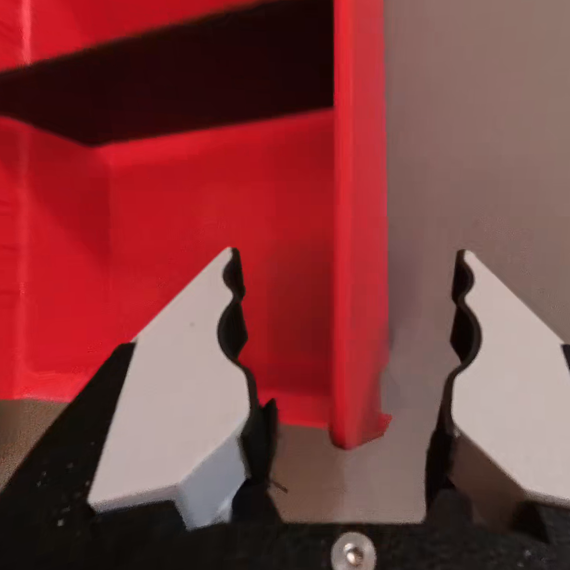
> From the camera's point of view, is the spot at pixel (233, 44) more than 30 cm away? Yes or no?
No.
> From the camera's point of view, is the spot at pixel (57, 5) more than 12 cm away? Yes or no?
Yes.
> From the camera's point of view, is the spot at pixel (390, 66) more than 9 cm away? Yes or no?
Yes.
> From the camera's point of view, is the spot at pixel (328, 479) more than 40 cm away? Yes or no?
No.
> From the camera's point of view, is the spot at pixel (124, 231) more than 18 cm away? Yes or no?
Yes.
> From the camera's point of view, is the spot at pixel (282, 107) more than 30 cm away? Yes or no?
No.
